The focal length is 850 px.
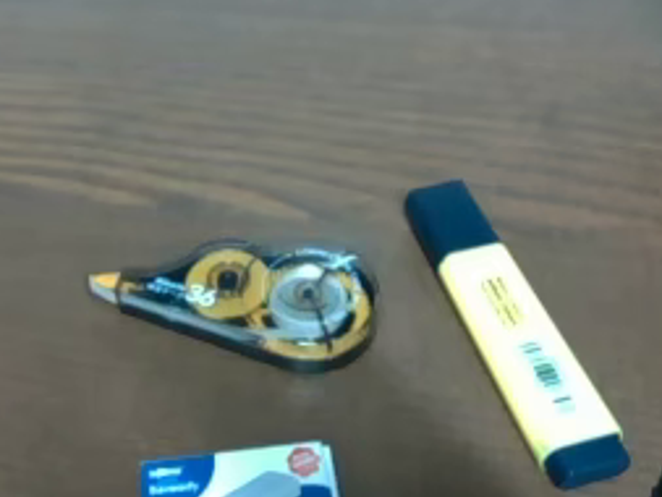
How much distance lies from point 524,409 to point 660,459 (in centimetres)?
4.2

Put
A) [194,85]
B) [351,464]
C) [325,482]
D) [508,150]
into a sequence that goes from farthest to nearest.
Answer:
1. [194,85]
2. [508,150]
3. [351,464]
4. [325,482]

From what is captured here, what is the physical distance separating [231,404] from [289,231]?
7.7cm

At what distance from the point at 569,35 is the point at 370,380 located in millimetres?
226

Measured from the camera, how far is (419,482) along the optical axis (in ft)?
0.824

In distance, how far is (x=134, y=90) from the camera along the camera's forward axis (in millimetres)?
377

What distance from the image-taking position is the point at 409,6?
0.432 metres

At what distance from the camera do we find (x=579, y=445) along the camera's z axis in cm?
24.7

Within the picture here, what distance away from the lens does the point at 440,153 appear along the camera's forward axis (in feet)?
1.157

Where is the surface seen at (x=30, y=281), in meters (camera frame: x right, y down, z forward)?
(-0.108, 0.012, 0.297)

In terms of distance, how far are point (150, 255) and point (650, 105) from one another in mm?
225

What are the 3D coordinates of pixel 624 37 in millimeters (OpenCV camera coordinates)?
(139, -101, 415)

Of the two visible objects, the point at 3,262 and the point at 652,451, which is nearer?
the point at 652,451

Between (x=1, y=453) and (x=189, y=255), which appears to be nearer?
(x=1, y=453)

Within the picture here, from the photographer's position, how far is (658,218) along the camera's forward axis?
1.087 feet

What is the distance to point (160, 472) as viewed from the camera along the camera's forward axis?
0.764ft

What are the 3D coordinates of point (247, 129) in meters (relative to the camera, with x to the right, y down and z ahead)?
(-0.036, -0.051, 0.360)

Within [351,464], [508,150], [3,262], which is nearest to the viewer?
[351,464]

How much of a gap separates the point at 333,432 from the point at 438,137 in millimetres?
148

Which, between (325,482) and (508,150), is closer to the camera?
(325,482)

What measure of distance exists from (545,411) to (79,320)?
15.2 centimetres

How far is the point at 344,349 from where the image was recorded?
274 mm

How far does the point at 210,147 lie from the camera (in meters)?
0.351
